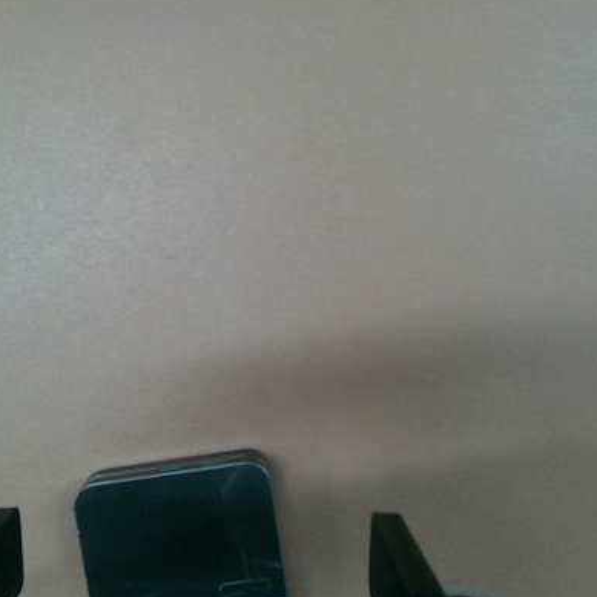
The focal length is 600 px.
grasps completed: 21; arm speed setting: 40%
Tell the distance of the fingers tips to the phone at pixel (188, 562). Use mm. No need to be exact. 58
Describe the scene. A plain greyish-beige surface with soft shadows fills most of the view. A dark, glossy item with rounded corners sits near the bottom left, partly cut off, between two dark gripper fingers. A bit of something pale shows at the bottom right edge.
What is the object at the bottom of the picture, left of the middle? It is a flat, dark, shiny object with rounded corners that looks like a phone.
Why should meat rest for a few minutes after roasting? Resting helps the meat keep its juices when it is cut.
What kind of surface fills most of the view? It is a plain, smooth, greyish-beige surface, perhaps a tabletop.
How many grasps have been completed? 21 grasps have been completed.
